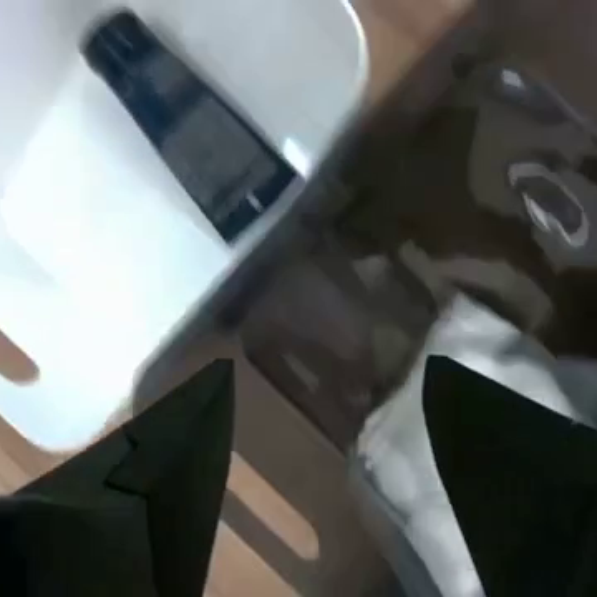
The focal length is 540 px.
Say which is more distant from the camera: the white packet or the black tube.
A) the black tube
B) the white packet
A
How long is the black tube in actual size?
A) 38 mm
B) 100 mm
C) 62 mm
B
How much is the width of the black tube?
A) 15 mm
B) 7 mm
C) 73 mm
D) 33 mm
D
